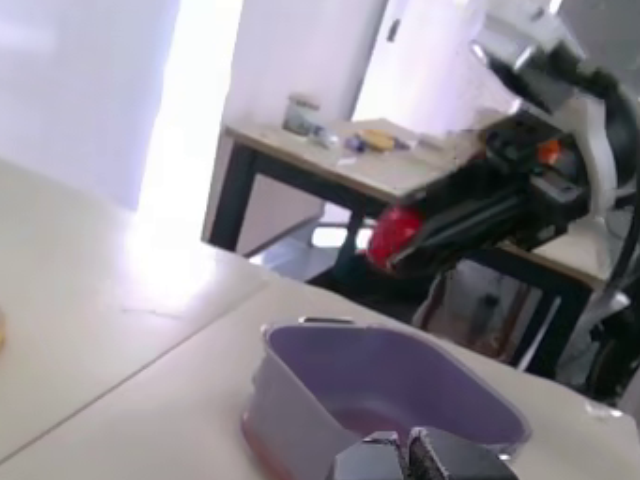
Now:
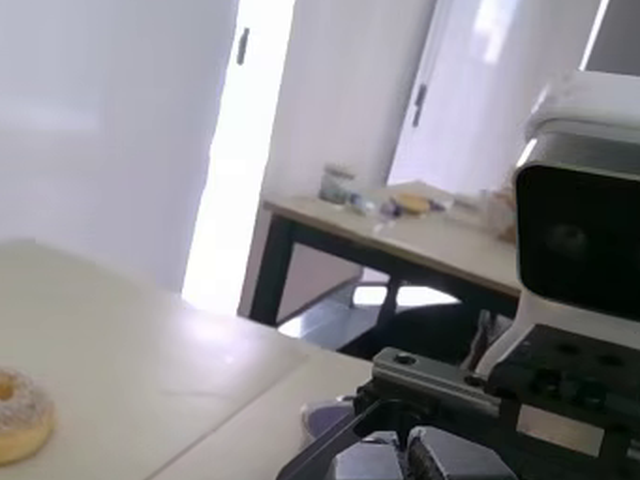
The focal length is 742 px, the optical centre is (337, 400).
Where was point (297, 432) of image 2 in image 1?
[258, 350]
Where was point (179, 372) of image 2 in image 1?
[135, 291]
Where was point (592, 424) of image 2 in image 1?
moved
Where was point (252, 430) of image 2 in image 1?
[210, 351]
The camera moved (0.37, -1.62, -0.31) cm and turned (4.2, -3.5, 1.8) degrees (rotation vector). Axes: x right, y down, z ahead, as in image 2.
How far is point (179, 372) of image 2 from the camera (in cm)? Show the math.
Match in image 1: (135, 291)
Lens distortion: small
With the camera's turn undone = (135, 291) rotated by (-4.2, 3.5, -1.8) degrees = (182, 353)
Disparity in y = 353 − 372 = -19 px
Pixels from centre = 353 − 400 = -47 px
Depth = (focal length × move down − pixels from centre × move ahead) ÷ disparity = (742 × (-1.62) − (-47) × (-0.31)) ÷ (-19) = (-1202.04 − 14.57) ÷ (-19) = -1216.61 ÷ (-19) = 64.0 cm
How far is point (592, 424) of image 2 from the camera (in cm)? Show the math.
Match in image 1: it moved, so can't triangulate
Depth by eye ≈ 15.6 cm
